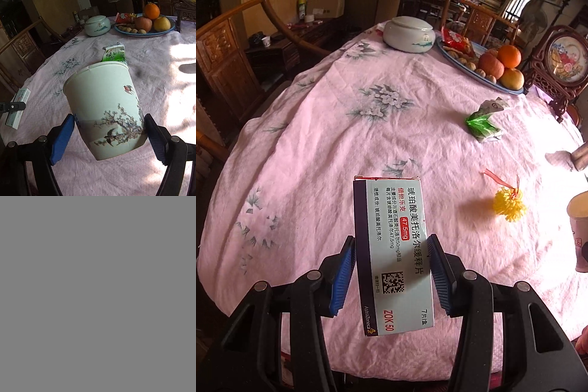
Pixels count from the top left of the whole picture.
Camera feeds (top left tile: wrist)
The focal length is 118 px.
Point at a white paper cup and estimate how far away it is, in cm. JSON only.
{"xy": [103, 103], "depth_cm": 9.6}
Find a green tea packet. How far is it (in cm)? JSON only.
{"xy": [114, 54], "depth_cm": 34.7}
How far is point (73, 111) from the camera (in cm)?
10.7
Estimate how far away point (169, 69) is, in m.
0.295
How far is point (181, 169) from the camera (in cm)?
4.4
